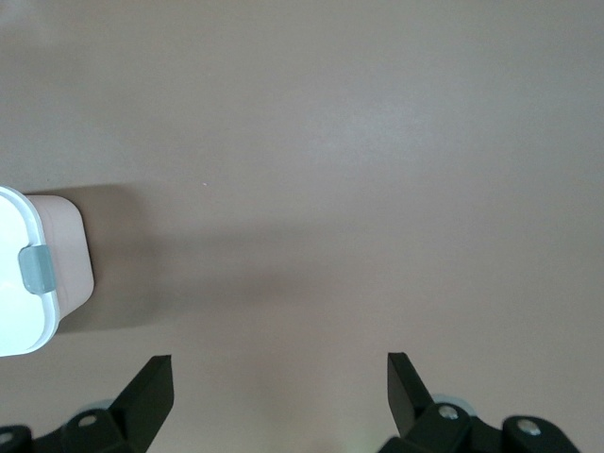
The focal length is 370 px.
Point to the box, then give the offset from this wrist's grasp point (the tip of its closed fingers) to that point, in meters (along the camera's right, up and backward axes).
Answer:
(19,284), offset (-0.365, -0.015, -0.313)

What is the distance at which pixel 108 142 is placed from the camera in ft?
1.976

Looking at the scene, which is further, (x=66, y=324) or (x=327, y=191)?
(x=66, y=324)

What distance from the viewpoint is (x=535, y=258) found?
0.604 metres

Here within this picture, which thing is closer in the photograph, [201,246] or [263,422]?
[201,246]

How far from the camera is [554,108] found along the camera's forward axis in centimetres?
56.7

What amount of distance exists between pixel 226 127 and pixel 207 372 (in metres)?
0.431

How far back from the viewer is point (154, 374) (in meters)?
0.133

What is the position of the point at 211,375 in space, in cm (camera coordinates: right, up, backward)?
(-16.7, -26.6, -65.8)

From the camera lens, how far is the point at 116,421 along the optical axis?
11.3cm

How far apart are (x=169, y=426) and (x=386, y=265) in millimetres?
501

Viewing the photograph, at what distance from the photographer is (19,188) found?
61.8 centimetres

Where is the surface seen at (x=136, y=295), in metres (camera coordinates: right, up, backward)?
(-0.296, -0.120, -0.640)

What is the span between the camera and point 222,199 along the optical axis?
610 millimetres

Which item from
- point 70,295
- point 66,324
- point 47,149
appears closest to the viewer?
point 70,295

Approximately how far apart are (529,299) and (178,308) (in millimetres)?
605

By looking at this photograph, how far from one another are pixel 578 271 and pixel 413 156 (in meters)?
0.339

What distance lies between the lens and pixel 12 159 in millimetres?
611
